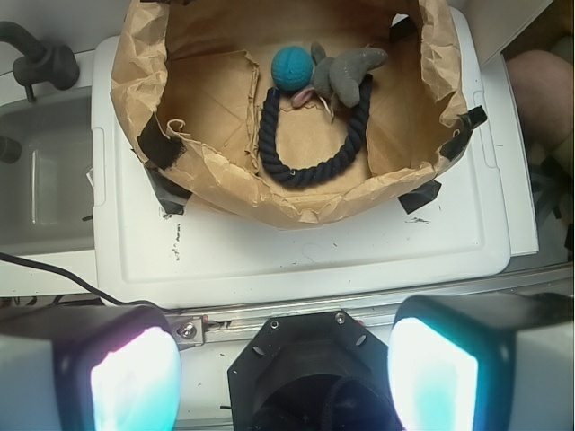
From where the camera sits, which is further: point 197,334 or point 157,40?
point 197,334

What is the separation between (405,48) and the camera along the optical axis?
0.938ft

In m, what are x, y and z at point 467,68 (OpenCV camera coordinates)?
(0.209, -0.162, 0.299)

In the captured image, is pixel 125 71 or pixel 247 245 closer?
pixel 125 71

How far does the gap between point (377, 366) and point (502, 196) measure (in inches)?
8.33

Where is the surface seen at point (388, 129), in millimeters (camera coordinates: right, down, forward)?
(117, -91, 296)

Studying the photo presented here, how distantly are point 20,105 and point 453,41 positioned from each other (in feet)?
1.50

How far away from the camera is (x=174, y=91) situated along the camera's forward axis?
30.4 cm

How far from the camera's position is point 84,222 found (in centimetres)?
32.0

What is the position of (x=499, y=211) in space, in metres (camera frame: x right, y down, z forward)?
(0.228, -0.009, 0.286)

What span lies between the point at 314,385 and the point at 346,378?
2.2 centimetres

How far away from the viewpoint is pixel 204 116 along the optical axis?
11.88 inches

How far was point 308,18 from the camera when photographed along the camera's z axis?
0.958 ft

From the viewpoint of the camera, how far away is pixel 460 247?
0.28 metres

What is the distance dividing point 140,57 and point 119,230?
17.2 cm

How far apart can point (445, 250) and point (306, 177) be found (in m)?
0.15

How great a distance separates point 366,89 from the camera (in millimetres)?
272

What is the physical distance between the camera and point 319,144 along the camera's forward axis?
0.30 meters

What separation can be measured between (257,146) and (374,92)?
13.4 centimetres

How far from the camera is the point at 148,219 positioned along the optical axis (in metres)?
0.30

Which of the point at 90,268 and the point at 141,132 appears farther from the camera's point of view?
the point at 90,268
